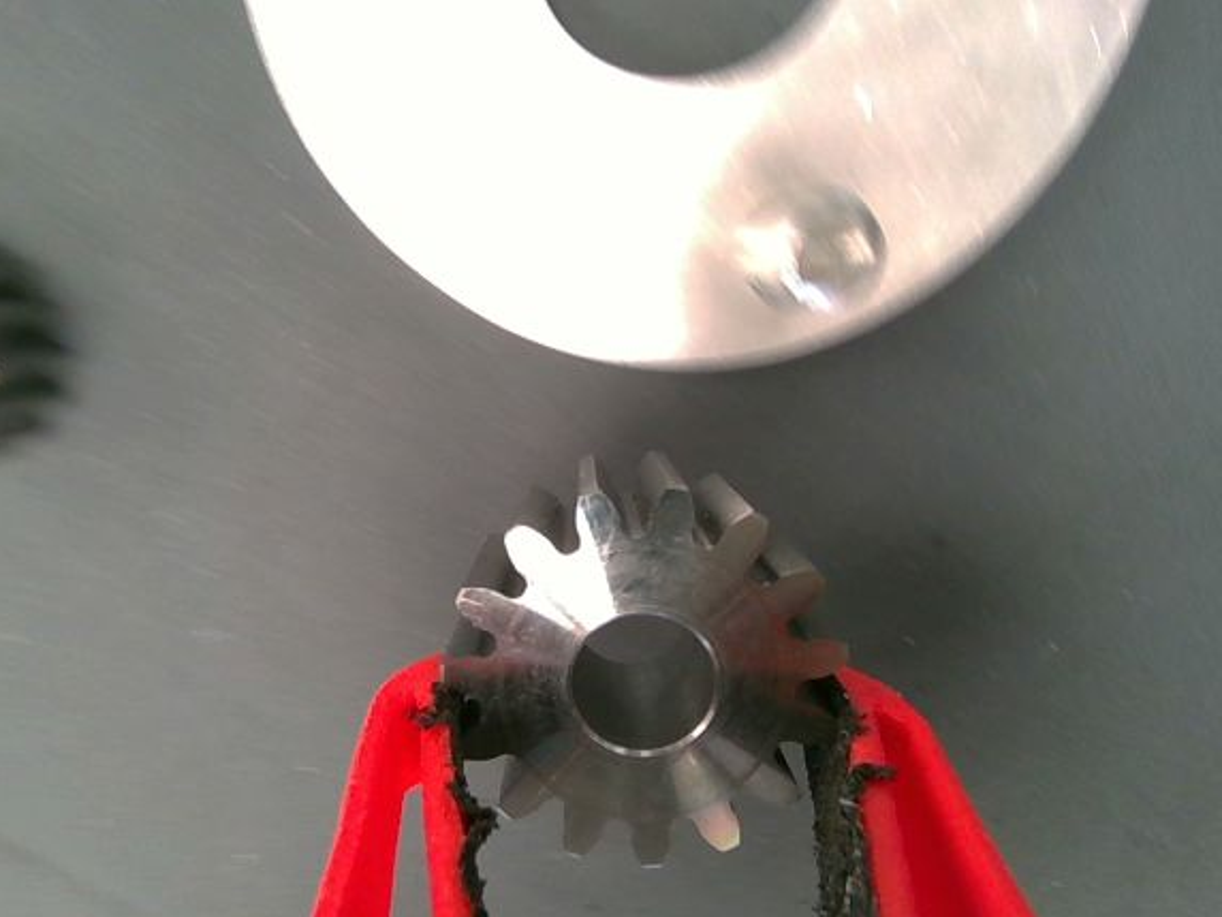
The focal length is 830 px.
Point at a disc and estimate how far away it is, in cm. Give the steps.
Position in the image: (496, 199)
Edges: (319, 166), (1060, 166)
Size in pixels = 1060 - 319 = 741 px
True size ≈ 11.9 cm
Distance from the camera = focal length · true size / size in pixels = 830 · 11.9 / 741 = 13.3 cm
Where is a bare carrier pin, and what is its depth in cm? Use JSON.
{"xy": [810, 251], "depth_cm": 13.5}
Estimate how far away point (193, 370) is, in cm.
15.0
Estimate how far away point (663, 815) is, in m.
0.09
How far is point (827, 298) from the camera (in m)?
0.14
